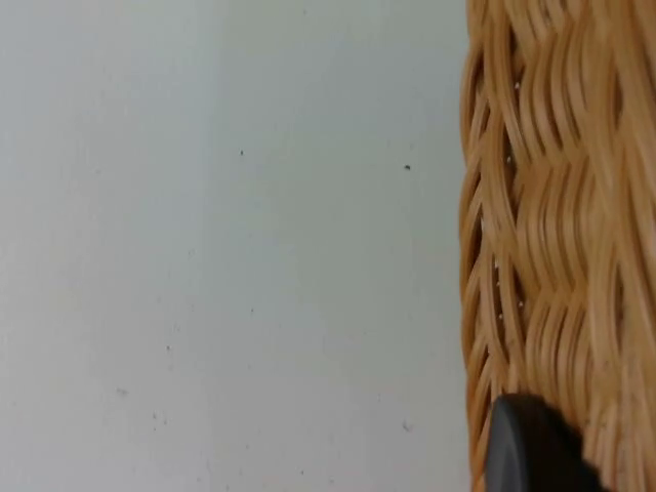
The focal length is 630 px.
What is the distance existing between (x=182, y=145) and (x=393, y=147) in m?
0.06

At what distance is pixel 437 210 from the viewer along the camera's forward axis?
193mm

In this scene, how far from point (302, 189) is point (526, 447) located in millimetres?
115

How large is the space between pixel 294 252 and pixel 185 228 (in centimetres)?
3.3

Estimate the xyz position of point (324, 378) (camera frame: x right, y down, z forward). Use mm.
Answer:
(-2, 38, 194)

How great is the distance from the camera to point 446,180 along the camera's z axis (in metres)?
0.19

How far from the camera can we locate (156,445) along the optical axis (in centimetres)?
18.6

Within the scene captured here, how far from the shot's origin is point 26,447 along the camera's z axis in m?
0.18

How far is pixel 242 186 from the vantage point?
0.19 meters

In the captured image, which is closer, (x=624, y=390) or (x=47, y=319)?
(x=624, y=390)

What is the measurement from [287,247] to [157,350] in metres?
0.05

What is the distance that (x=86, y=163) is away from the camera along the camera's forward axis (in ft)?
0.59

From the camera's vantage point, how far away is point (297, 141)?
191mm

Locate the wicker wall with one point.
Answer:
[554,226]

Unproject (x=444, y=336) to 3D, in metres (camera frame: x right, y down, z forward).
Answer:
(0.035, 0.024, 0.193)

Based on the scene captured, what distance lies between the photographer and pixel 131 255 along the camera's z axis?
18.3 centimetres

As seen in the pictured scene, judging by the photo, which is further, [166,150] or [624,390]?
[166,150]
